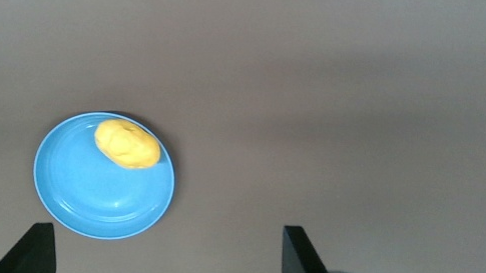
The segment joining the plate at (102,199) and the yellow potato at (125,142) has a length of 13.1 centimetres.
The true width of the yellow potato at (125,142) is 5.4 centimetres.
The estimate for the length of the yellow potato at (125,142) is 8.7 centimetres.
